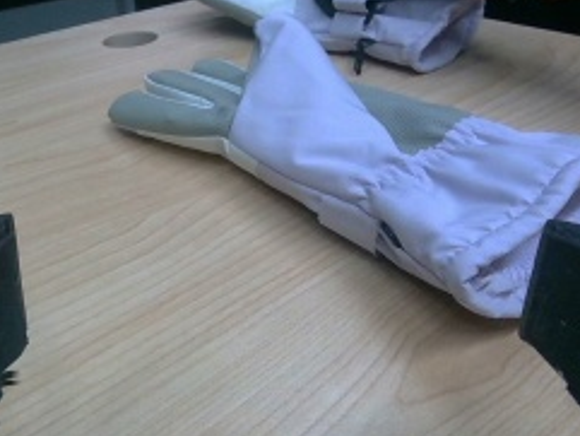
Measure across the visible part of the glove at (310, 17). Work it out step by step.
Real size ≈ 22.3 cm
Endpoints: (200, 2), (469, 39)
Size in pixels = √((469 − 200)² + (39 − 2)²) = 272 px
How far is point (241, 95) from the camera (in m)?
0.252
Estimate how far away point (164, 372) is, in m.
0.163
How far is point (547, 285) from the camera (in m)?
0.085
